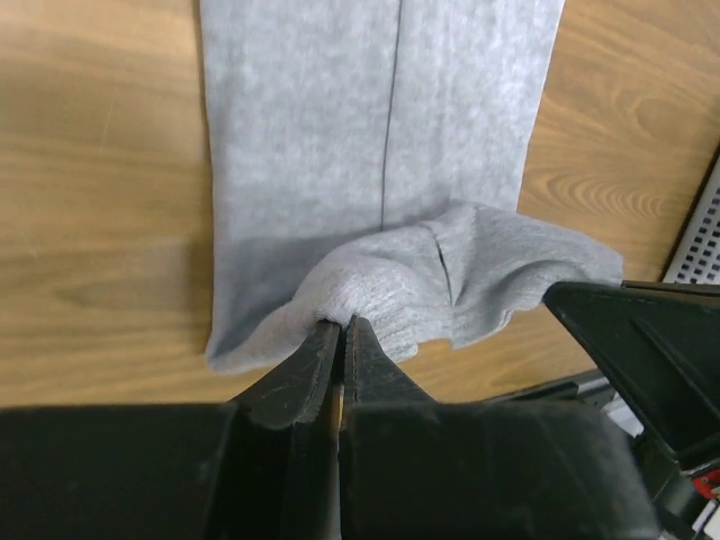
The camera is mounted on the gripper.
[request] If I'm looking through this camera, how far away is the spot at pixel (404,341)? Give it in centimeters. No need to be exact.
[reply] around 16 centimeters
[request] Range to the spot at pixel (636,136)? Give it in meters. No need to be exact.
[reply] around 0.35 meters
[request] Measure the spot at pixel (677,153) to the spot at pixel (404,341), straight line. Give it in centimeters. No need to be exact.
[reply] around 40 centimeters
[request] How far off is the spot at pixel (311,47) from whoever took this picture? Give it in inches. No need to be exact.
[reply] around 7 inches
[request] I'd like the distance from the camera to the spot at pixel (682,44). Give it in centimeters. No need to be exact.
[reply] around 34 centimeters
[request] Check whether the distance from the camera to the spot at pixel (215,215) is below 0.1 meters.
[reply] no
